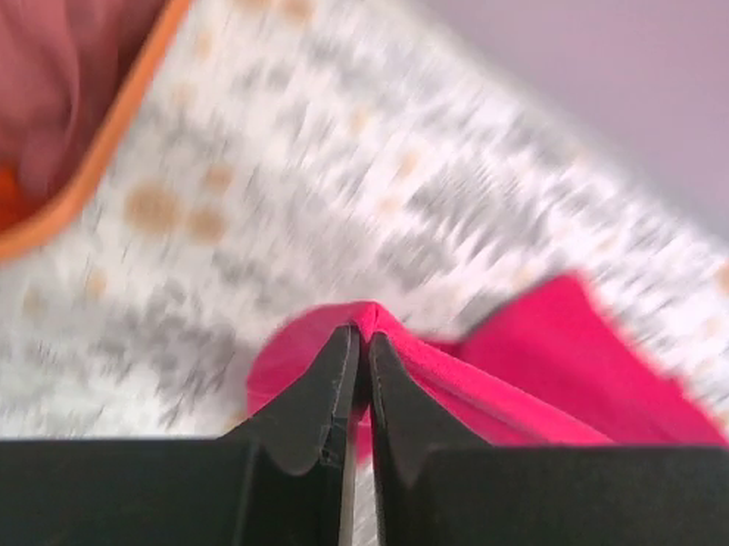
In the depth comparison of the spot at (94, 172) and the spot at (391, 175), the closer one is the spot at (94, 172).
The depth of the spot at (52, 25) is 0.298 meters.
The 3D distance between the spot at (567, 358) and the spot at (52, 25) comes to 0.480 meters.
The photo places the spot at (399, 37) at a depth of 0.523 meters.
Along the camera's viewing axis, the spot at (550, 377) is 0.535 meters out.
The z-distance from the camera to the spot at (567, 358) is 0.544 meters.
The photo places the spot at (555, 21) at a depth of 0.487 meters.
